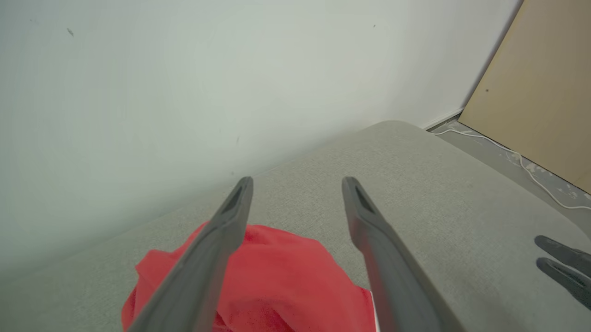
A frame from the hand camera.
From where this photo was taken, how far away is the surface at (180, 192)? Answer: 46.7 centimetres.
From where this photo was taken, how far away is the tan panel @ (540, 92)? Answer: 91.1 centimetres.
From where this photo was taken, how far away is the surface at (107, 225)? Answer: 41.8 centimetres.
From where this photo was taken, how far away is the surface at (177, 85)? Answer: 35.0 centimetres.
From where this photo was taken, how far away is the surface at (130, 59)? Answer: 30.0 centimetres.
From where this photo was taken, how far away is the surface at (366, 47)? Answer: 51.1 centimetres.
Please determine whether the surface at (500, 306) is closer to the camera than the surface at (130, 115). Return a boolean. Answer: True
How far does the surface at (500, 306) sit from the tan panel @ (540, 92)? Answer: 115.1 centimetres.
